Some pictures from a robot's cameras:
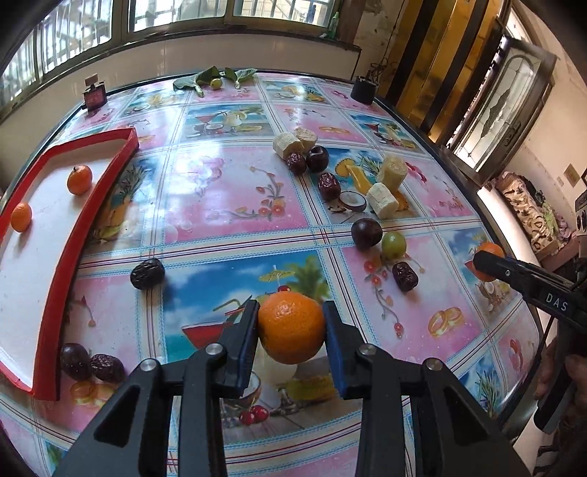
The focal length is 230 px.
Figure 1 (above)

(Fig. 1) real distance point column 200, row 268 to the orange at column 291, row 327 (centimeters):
8.7
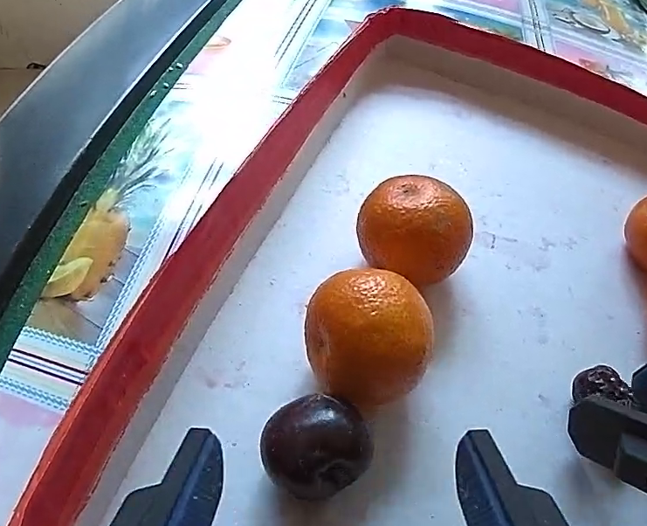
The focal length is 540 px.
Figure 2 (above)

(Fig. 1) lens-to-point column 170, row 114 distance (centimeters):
26.6
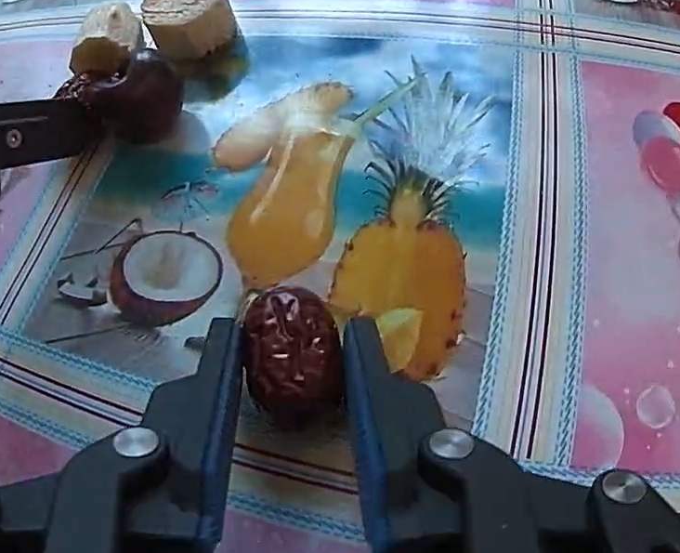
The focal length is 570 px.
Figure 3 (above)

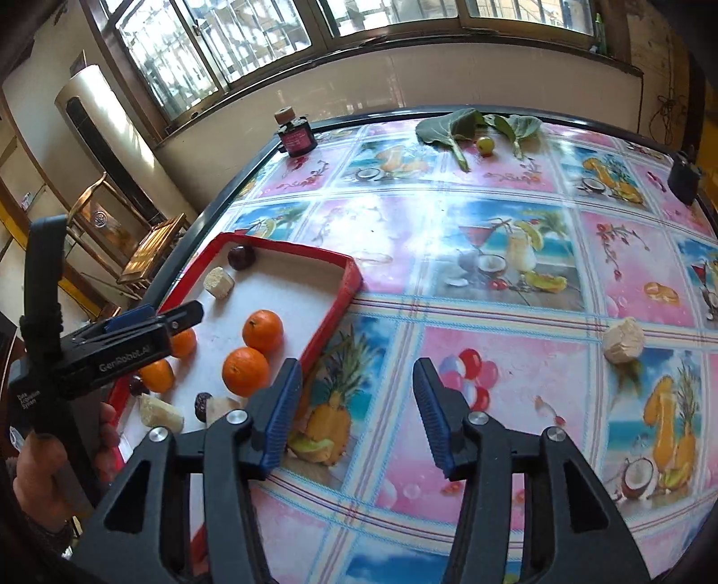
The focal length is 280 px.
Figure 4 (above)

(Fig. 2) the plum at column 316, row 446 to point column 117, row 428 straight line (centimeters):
5.3
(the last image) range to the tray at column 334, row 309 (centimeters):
17.7
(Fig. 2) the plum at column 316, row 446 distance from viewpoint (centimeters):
11.6
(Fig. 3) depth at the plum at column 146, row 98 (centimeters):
15.1
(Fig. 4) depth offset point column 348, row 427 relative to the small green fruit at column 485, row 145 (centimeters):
-10.6
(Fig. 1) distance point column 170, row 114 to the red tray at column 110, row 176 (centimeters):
17.5
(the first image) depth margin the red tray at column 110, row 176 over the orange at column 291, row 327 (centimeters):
6.2
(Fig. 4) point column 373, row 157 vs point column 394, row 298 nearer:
point column 394, row 298
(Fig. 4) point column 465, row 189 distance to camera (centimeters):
24.8
